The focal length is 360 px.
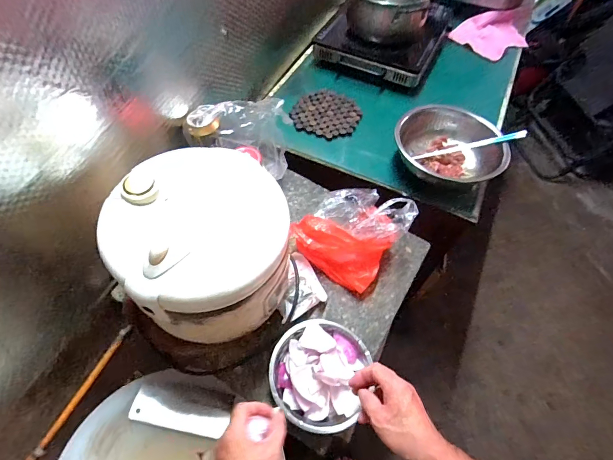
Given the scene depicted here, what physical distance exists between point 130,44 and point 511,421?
1630 millimetres

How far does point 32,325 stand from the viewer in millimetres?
534

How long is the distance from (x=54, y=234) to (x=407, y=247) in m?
0.628

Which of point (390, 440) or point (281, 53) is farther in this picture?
point (281, 53)

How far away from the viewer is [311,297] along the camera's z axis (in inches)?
25.57

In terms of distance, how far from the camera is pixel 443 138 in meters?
0.886

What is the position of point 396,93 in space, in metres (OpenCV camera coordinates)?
(0.247, -0.378, 1.011)

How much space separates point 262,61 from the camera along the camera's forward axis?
94.0 cm

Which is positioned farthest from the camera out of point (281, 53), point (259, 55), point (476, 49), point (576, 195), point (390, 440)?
point (576, 195)

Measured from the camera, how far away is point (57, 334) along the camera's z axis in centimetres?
59.3

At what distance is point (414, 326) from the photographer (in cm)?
154.9

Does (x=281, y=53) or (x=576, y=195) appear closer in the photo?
(x=281, y=53)

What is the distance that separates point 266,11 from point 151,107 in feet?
1.394

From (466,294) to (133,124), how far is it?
59.13 inches

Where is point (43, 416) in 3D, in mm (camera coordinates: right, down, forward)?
(-478, 339, 638)

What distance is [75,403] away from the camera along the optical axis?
708 millimetres

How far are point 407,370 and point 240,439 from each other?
1.227m

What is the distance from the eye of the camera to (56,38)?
408 mm

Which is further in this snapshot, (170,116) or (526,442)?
(526,442)

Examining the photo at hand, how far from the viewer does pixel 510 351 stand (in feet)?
4.994

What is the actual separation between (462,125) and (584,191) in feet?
6.364

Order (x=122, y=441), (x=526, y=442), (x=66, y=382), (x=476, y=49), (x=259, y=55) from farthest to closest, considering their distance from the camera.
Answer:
(x=526, y=442) → (x=476, y=49) → (x=259, y=55) → (x=66, y=382) → (x=122, y=441)

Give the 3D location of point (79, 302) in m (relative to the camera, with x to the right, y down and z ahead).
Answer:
(-0.395, 0.125, 0.612)
